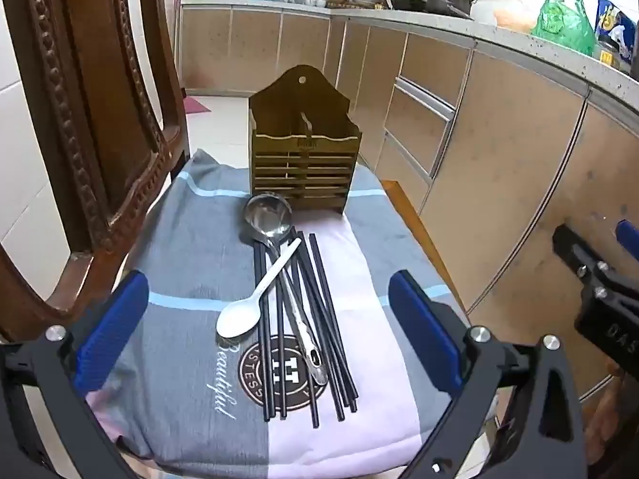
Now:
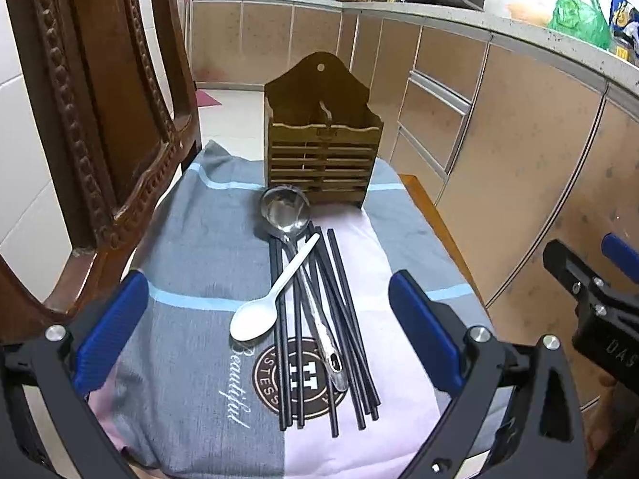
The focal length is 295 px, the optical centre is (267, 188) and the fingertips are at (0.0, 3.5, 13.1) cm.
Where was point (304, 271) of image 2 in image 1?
[286, 273]
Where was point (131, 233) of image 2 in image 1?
[124, 238]
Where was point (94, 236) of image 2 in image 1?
[90, 241]
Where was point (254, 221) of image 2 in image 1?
[239, 227]
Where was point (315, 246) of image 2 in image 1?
[297, 250]
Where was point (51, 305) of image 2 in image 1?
[53, 304]
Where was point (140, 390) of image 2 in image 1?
[133, 383]
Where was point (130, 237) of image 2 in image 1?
[123, 242]
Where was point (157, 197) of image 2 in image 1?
[148, 205]
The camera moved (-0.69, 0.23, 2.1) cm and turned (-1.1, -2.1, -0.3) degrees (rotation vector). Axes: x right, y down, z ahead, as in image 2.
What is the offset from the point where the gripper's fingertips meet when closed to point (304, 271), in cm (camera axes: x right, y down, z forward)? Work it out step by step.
Same point in image 1: (286, 273)
Lens distortion: small
Without the rotation = (286, 273) rotated by (1.1, 2.1, 0.3) degrees = (296, 267)
Shift in x = 296 - 304 = -8 px, too small to triangulate
Depth by eye ≈ 30.6 cm
Right of the camera ≈ 4.0 cm
Down from the camera ≈ 9.0 cm
From the fingertips = (right, down, depth) - fingertips = (4.0, 9.0, 30.6) - (0.0, 3.5, 13.1) = (4.0, 5.5, 17.5) cm
Would closing now pinch that exact spot? no
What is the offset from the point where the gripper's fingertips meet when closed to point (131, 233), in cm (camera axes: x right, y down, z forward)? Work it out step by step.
Same point in image 1: (124, 238)
Lens distortion: too large to triangulate
Depth by eye ≈ 24.6 cm
Right of the camera ≈ -12.3 cm
Down from the camera ≈ 4.1 cm
From the fingertips = (right, down, depth) - fingertips = (-12.3, 4.1, 24.6) - (0.0, 3.5, 13.1) = (-12.3, 0.6, 11.5) cm
Would closing now pinch that exact spot? no
